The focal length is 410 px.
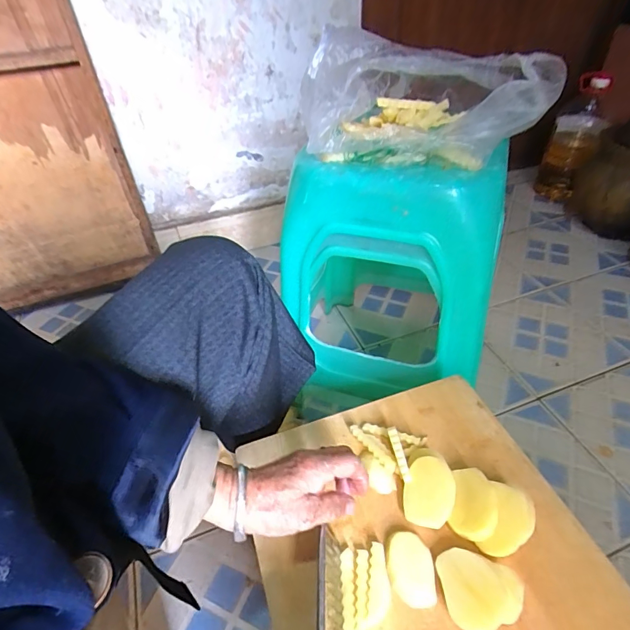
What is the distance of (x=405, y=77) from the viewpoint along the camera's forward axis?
1.658 feet

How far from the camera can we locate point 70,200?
3.043ft

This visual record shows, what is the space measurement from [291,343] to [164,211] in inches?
27.50

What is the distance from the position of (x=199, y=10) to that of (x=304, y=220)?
62.6 centimetres

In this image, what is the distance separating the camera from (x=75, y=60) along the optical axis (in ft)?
2.53

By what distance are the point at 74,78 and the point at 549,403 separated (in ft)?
3.62

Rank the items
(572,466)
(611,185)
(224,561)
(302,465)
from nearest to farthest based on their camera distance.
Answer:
(302,465) → (224,561) → (572,466) → (611,185)

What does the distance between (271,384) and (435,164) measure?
0.31 m

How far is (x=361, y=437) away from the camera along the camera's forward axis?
0.46 metres

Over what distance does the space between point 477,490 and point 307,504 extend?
0.603 ft

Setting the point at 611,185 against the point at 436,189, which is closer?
the point at 436,189

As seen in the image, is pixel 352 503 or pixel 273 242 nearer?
pixel 352 503

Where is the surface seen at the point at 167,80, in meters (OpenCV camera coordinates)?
(-0.318, -0.506, 0.878)

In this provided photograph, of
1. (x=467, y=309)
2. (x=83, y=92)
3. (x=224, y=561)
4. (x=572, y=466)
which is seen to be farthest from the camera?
(x=83, y=92)

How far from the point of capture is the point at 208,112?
94.7 centimetres

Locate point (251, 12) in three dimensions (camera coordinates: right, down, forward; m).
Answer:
(-0.138, -0.656, 0.883)

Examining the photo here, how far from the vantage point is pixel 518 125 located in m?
0.45

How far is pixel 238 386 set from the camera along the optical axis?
1.367 feet

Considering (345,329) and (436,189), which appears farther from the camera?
(345,329)

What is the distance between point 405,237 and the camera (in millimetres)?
478

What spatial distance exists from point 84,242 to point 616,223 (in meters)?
1.38

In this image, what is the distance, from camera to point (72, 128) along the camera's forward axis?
84.3cm

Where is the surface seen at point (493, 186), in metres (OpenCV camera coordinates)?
(0.196, -0.141, 0.448)
